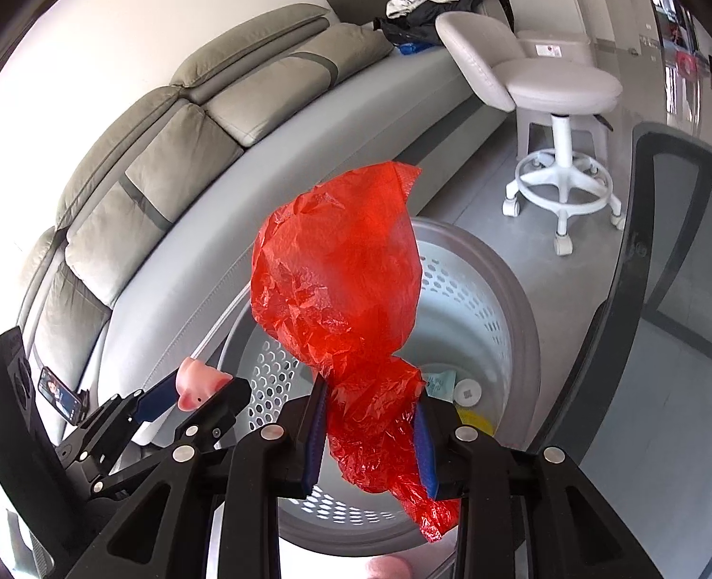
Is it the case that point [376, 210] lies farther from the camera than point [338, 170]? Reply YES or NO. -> NO
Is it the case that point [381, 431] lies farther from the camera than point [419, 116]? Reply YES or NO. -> NO
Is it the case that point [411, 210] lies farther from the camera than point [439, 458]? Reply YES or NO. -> YES
